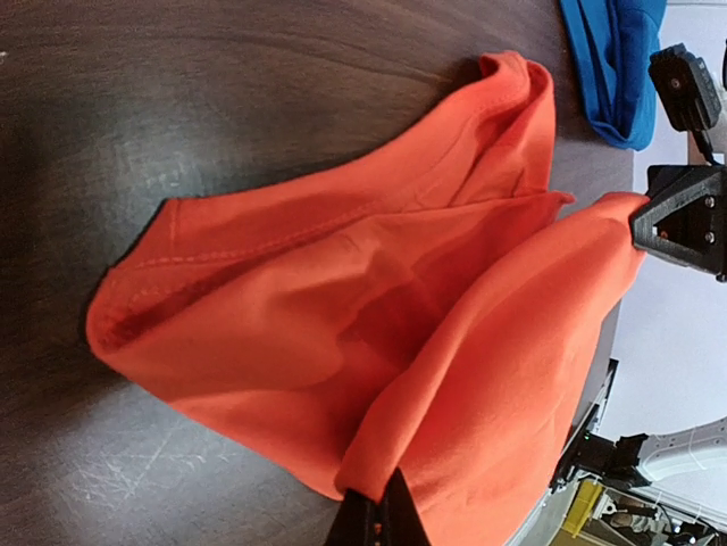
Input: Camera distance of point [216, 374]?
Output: 97 mm or so.
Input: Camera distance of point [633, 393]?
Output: 664 mm or so.
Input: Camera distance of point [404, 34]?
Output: 134 mm or so.
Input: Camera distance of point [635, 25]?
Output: 257 mm or so.
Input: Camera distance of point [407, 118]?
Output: 145 mm or so.
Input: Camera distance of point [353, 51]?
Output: 120 mm or so.
